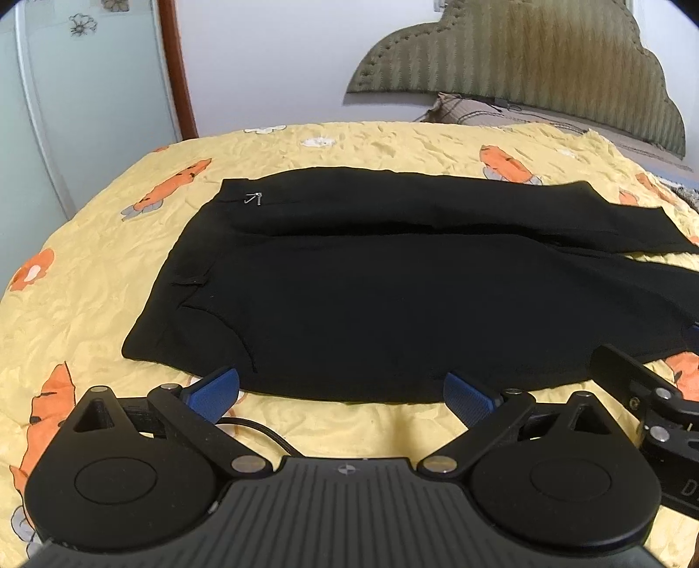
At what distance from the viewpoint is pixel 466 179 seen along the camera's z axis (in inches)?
14.67

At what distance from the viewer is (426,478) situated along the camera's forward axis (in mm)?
57

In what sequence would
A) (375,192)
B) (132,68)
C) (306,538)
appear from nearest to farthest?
(306,538), (375,192), (132,68)

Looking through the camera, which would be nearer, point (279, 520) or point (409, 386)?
point (279, 520)

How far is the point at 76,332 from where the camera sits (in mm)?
237

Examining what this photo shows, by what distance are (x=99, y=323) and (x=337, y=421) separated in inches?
9.77

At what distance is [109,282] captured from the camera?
29.3 centimetres

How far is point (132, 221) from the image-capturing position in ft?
1.286

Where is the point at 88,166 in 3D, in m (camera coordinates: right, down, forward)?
(-0.774, -0.373, 0.695)

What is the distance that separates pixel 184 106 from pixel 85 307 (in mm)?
1308

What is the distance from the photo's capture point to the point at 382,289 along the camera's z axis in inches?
9.62

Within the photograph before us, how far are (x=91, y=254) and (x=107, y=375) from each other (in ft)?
0.736

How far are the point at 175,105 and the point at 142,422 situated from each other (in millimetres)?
1534

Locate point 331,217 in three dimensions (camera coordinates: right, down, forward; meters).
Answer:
(-0.013, -0.072, 0.316)

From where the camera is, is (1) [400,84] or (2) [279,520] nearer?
(2) [279,520]

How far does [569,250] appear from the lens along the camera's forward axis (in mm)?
282

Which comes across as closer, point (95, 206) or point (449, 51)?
point (95, 206)

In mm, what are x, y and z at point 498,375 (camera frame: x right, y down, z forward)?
(96, 53, 183)

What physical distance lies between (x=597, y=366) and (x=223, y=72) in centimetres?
154.2

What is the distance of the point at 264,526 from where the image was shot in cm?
4.3

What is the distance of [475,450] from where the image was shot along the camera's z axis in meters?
0.065

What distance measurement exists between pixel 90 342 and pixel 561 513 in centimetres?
33.6

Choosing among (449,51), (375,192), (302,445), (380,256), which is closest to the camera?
(302,445)
